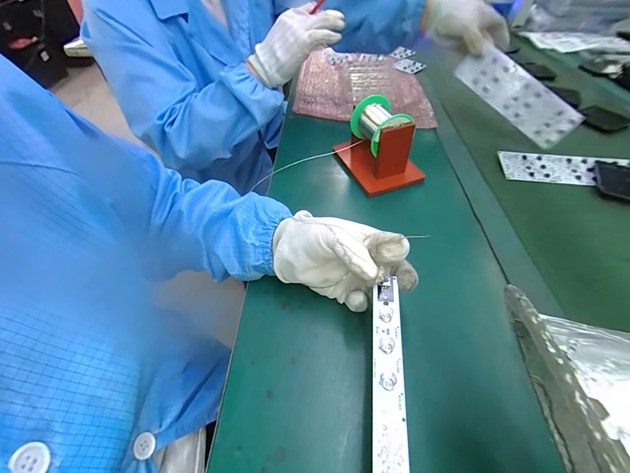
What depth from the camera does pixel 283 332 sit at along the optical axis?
0.301 m

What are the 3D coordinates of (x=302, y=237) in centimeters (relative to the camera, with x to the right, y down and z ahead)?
(-1.2, 0.1, 28.4)

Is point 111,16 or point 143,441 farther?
point 111,16

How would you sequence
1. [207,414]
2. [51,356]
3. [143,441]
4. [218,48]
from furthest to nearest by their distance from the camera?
[218,48] → [207,414] → [143,441] → [51,356]

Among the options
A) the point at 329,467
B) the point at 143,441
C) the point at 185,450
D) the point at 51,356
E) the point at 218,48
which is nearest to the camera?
the point at 51,356

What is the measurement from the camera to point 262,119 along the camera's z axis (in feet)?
1.550

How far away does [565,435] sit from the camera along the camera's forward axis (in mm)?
188

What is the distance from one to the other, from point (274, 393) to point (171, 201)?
0.249 metres

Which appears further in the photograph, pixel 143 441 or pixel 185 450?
pixel 185 450

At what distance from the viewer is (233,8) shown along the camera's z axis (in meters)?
0.574

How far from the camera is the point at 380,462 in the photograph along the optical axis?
6.81 inches

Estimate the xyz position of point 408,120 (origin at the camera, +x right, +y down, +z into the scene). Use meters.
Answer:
(0.128, -0.159, 0.394)

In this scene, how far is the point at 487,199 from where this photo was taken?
409 millimetres

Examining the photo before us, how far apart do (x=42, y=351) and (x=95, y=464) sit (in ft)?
0.260

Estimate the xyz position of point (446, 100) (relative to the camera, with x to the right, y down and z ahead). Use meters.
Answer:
(0.292, -0.301, 0.639)

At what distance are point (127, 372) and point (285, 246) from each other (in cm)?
16.0

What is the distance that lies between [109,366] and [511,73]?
0.683 metres

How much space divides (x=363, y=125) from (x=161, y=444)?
18.45 inches

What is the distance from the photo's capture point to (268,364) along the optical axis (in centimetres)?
27.8

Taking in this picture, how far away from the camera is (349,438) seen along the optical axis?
0.234 m

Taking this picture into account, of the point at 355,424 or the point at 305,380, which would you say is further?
the point at 305,380

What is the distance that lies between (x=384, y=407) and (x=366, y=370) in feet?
0.264

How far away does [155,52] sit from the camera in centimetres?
46.9
